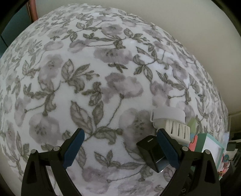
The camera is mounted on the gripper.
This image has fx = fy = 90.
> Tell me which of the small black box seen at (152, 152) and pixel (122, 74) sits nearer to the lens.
The small black box seen at (152, 152).
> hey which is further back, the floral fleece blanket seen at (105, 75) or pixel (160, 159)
The floral fleece blanket seen at (105, 75).
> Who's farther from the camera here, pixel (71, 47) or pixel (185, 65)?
Pixel (185, 65).
